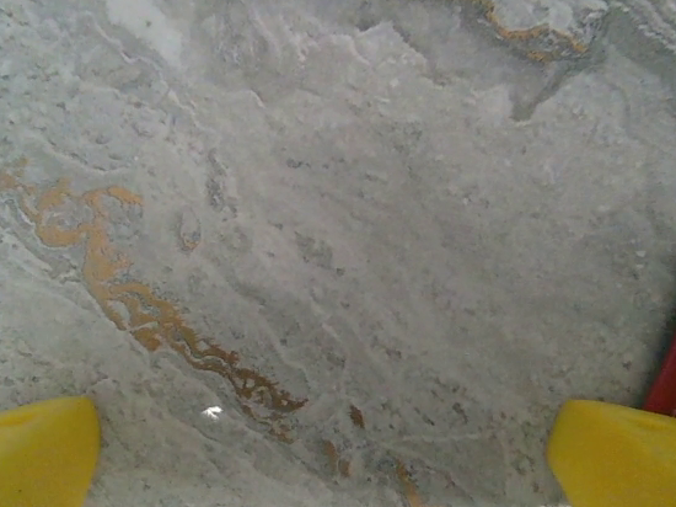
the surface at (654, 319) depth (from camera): 9.0 centimeters
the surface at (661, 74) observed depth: 8.3 centimeters
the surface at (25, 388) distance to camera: 9.4 centimeters
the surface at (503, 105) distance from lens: 8.4 centimeters
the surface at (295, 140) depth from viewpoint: 8.6 centimeters
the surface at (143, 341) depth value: 9.2 centimeters
